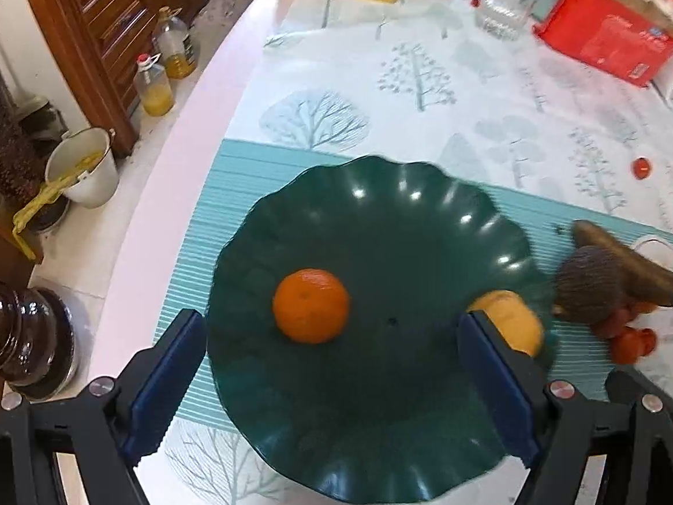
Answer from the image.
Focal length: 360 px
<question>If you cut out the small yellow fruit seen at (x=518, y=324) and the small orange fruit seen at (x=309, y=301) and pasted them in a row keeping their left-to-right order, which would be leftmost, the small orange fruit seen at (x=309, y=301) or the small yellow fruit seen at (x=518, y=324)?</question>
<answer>The small orange fruit</answer>
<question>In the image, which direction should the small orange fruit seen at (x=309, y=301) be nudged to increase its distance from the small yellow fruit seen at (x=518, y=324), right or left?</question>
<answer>Left</answer>
